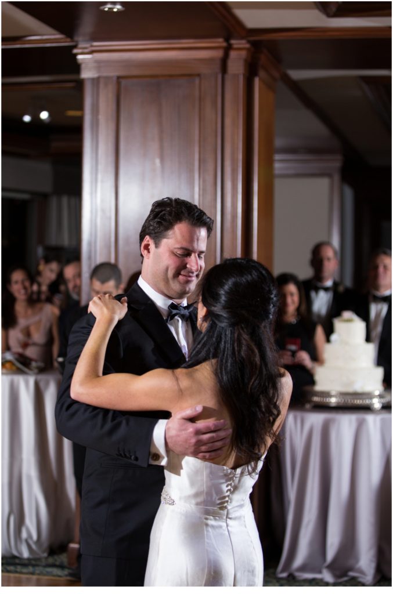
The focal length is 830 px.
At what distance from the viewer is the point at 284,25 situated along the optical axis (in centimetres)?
452

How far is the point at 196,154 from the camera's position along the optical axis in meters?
4.65

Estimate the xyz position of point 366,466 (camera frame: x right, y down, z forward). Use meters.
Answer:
(0.94, 0.93, 4.57)

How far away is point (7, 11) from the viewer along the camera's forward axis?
4246 mm

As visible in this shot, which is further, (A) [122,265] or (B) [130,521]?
(A) [122,265]

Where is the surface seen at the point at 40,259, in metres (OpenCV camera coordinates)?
(-1.93, -0.46, 10.26)

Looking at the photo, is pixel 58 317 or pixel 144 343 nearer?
pixel 144 343

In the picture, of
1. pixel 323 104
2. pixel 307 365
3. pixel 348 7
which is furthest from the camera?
pixel 323 104

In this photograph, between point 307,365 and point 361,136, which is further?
point 361,136

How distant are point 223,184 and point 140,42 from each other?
0.90 meters

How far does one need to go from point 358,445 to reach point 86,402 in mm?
2946

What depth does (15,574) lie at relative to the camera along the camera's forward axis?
15.3 ft

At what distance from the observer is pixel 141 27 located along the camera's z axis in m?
4.29

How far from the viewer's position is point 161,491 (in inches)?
83.3

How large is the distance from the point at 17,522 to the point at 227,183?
2391mm

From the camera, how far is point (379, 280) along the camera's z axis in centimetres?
605

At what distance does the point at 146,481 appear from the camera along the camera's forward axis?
83.0 inches

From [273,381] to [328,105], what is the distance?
6.48m

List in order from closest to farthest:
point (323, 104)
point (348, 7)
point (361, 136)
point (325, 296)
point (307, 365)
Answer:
point (348, 7) → point (307, 365) → point (325, 296) → point (323, 104) → point (361, 136)

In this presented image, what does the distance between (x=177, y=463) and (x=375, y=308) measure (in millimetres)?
4370

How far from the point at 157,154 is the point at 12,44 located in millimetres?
1068

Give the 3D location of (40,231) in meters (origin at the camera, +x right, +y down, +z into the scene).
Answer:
(-2.08, -0.87, 11.07)

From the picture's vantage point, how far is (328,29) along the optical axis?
4.52m
